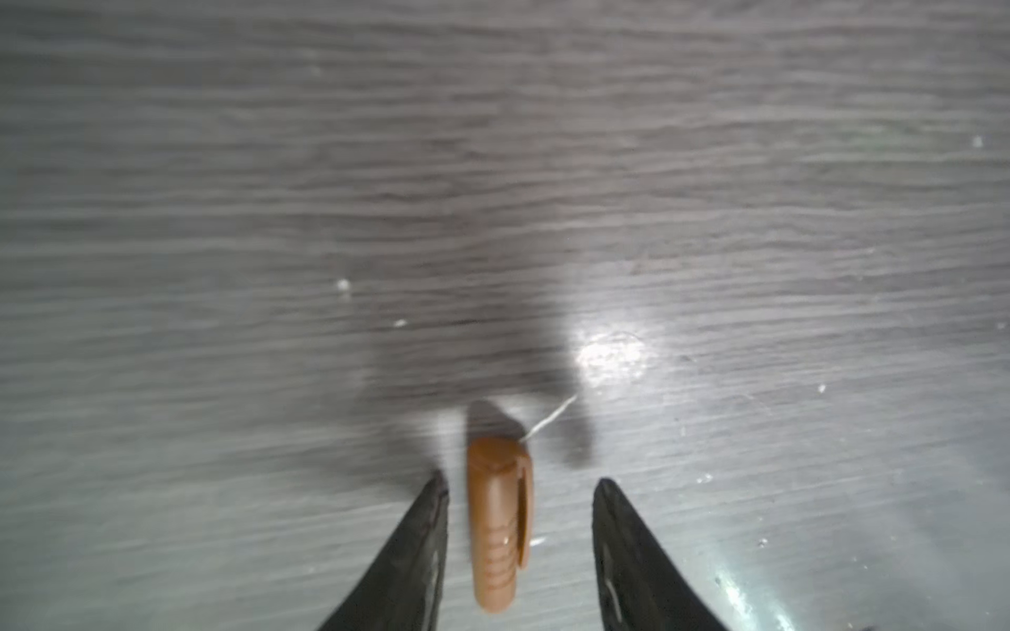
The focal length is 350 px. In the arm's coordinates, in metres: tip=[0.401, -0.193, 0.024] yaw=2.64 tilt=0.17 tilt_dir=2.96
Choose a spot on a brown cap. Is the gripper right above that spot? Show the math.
Brown cap: at (495, 525)
Spot straight below the gripper: (514, 502)
Offset right in the picture ≈ -0.007 m
Offset up in the picture ≈ 0.002 m
Picture right, in the arm's axes = (cos(yaw), sin(yaw)) = (cos(2.64), sin(2.64)) = (-0.877, 0.481)
Picture up, in the arm's axes = (-sin(yaw), cos(yaw)) = (-0.481, -0.877)
Move = offset right × picture right + offset up × picture up = -0.007 × (-0.877, 0.481) + 0.002 × (-0.481, -0.877) = (0.005, -0.005) m
New position = tip + move = (0.401, -0.193) + (0.005, -0.005) = (0.406, -0.198) m
Length of the move = √(0.005² + (-0.005)²) = 0.007 m
Lined up (within 0.02 m)? 0.007 < 0.02, so yes
